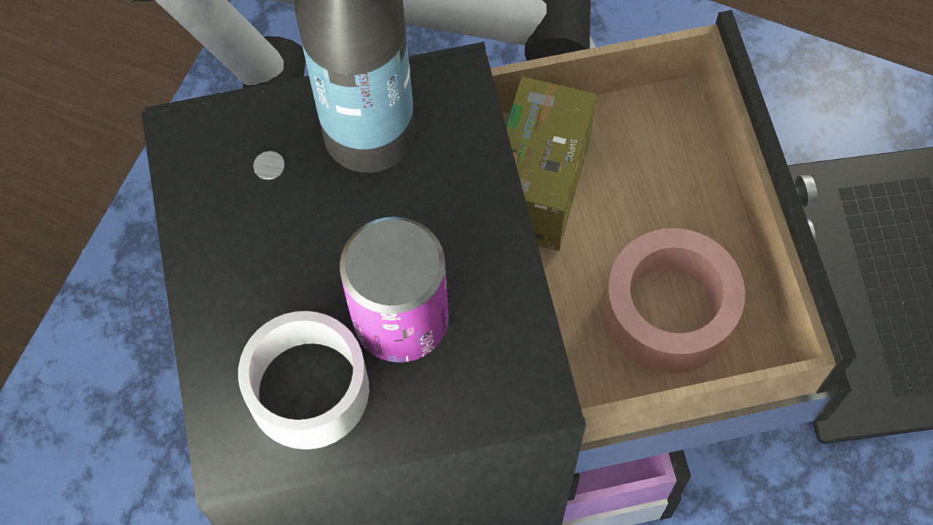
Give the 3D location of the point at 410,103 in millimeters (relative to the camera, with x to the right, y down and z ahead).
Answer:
(-44, -124, 1047)

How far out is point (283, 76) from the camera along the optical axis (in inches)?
56.65

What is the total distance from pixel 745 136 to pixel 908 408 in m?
0.521

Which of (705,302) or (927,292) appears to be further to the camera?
(927,292)

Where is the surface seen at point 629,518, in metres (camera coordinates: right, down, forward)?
(0.172, 0.270, 1.410)

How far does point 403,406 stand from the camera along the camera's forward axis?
1.007 metres

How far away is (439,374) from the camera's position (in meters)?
1.017

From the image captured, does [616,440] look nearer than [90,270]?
Yes

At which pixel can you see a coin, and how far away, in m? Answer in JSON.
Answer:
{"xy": [269, 165], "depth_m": 1.089}

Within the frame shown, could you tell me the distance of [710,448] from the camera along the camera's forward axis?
1487 millimetres

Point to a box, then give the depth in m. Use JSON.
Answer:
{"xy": [549, 151], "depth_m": 1.106}

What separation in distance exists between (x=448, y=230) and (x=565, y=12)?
1.189ft

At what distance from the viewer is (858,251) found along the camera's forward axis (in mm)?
1567

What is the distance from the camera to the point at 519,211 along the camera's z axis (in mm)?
1071

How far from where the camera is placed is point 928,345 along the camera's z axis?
152.0 cm

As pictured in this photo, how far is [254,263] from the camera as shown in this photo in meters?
1.056

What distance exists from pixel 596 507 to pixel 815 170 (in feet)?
1.777

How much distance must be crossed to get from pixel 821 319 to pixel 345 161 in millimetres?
400

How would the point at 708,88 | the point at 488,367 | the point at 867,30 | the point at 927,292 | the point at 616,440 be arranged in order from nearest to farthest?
the point at 488,367, the point at 616,440, the point at 708,88, the point at 927,292, the point at 867,30
